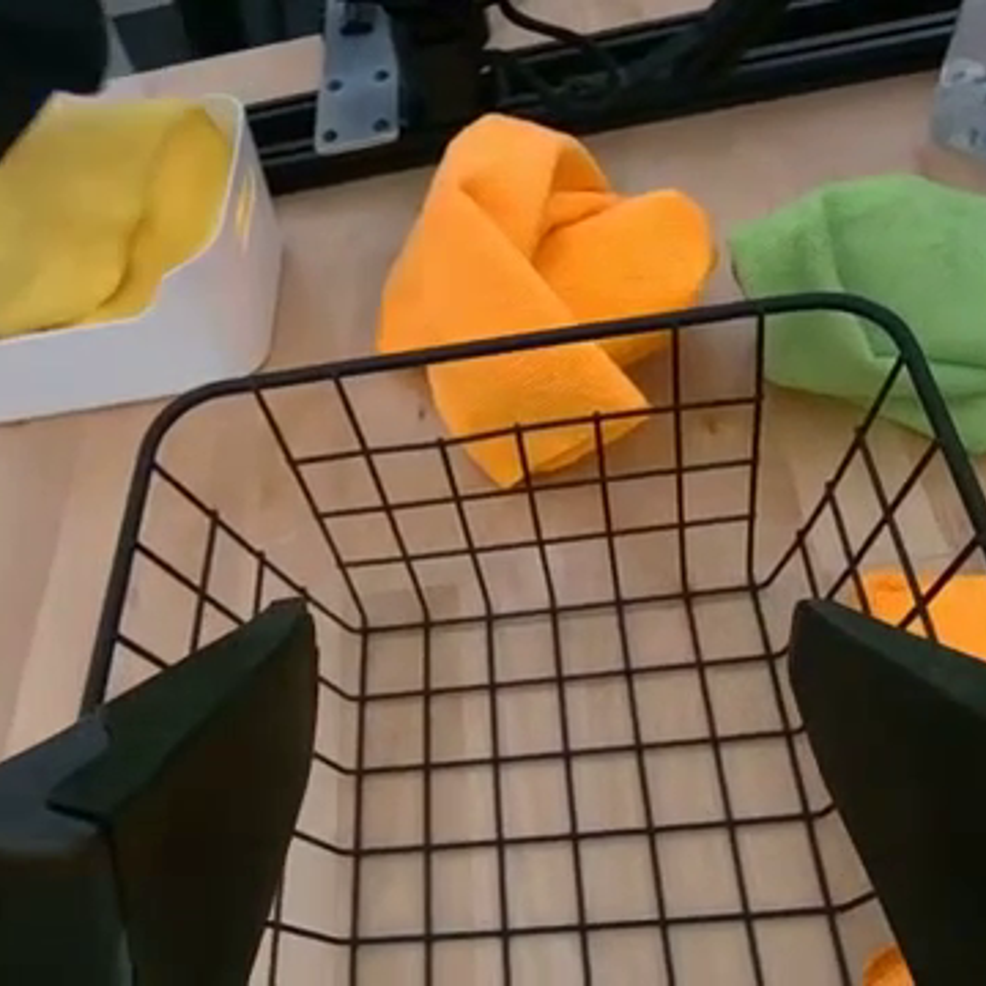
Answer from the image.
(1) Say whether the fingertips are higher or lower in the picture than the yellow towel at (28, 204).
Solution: Lower.
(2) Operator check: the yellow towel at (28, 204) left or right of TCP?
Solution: Left.
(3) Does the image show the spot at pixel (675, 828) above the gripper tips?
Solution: No.
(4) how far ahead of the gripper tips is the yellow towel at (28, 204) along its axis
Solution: About 0.357 metres.
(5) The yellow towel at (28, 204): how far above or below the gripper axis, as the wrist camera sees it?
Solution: Up 0.046 metres.
